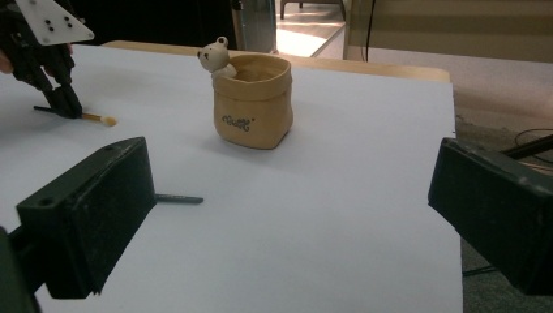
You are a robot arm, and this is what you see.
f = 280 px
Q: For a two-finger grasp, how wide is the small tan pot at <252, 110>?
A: Around 7.6 centimetres across.
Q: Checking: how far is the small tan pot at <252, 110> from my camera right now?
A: Somewhere near 26.8 centimetres.
